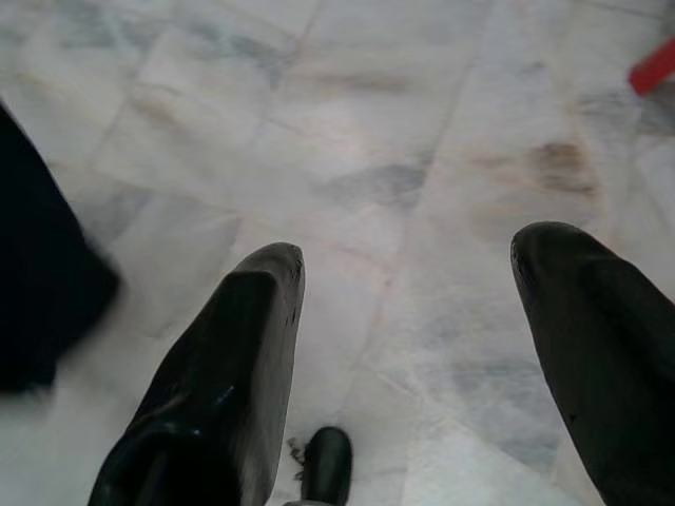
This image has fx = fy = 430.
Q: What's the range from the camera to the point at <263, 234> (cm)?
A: Close to 72.7cm.
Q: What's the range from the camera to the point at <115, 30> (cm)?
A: Close to 85.0cm.
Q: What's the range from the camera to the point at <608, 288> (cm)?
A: Close to 6.7cm.
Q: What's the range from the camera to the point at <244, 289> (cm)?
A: Close to 6.9cm.
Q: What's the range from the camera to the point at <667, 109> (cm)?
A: Close to 77.9cm.
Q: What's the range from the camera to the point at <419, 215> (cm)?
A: Close to 71.1cm.
